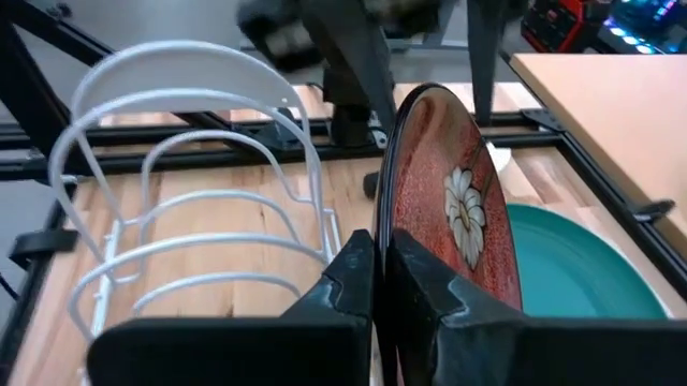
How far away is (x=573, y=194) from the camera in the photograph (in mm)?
533

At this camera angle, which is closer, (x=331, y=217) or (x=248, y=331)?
(x=248, y=331)

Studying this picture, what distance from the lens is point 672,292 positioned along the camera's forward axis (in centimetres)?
43.7

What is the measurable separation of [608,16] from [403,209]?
2.522 meters

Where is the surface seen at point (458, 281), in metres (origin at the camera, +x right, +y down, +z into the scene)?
(0.024, 0.018, 0.072)

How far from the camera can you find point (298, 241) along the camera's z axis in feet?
1.385

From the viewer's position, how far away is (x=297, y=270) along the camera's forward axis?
0.403 m

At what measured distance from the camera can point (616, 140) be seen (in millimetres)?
646

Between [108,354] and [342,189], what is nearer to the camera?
[108,354]

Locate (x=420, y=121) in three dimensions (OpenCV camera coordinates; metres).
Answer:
(0.036, -0.034, 0.162)

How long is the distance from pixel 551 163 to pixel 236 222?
504mm

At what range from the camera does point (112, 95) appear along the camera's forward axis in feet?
0.839

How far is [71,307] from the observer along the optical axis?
1.113 feet

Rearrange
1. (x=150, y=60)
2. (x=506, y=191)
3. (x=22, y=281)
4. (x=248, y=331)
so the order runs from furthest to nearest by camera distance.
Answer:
(x=506, y=191) > (x=22, y=281) > (x=150, y=60) > (x=248, y=331)

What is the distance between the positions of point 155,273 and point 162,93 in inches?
8.55

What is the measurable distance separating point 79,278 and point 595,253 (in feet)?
1.955

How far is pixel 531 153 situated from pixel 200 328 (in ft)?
2.131

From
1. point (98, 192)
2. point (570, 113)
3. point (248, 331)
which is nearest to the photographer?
point (248, 331)

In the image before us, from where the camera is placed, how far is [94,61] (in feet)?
1.081

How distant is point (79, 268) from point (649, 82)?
115.5cm

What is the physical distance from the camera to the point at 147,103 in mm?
263

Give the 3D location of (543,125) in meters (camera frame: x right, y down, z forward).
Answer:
(0.350, -0.119, 0.607)

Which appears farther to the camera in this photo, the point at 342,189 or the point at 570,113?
the point at 570,113
